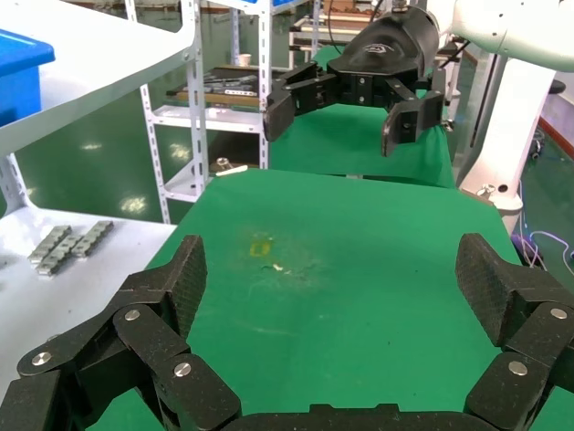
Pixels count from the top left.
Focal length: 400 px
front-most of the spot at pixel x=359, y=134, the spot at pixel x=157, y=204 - The spot at pixel x=359, y=134
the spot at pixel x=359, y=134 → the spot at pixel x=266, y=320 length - 0.91 m
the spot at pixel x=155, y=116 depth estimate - 1.46 m
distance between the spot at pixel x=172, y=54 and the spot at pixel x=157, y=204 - 1.78 m
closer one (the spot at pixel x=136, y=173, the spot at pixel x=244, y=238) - The spot at pixel x=244, y=238
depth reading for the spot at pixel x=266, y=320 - 0.52 m
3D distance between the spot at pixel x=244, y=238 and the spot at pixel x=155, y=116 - 0.97 m
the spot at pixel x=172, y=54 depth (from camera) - 0.59 m
